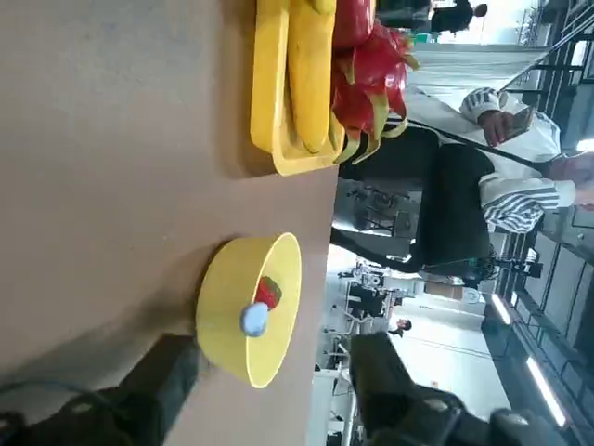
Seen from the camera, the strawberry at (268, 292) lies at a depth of 0.312 m.
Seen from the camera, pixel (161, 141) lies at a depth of 0.193 m.
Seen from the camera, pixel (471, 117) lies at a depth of 1.170 m.
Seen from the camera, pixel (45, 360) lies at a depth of 0.146 m.
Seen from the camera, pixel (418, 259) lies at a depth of 1.137 m.
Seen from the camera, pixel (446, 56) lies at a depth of 5.678 m.
